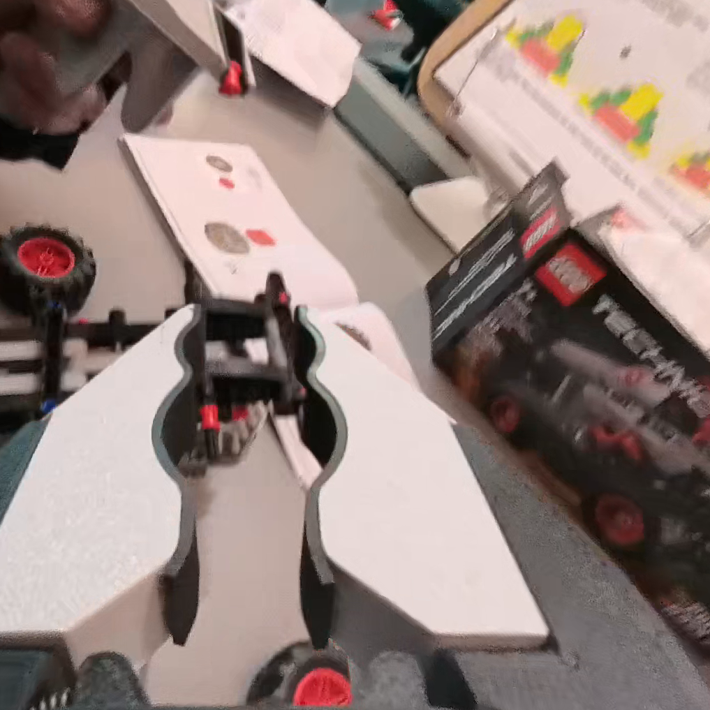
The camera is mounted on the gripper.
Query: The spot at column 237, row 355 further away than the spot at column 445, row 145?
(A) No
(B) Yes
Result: A
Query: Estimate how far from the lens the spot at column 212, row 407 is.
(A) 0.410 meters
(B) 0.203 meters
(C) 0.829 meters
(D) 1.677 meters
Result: B
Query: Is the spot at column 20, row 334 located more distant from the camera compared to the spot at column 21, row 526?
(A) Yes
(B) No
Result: A
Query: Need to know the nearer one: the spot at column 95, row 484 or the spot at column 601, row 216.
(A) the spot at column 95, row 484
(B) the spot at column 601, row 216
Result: A
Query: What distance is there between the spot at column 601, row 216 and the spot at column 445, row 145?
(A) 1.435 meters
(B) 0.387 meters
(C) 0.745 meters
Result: B
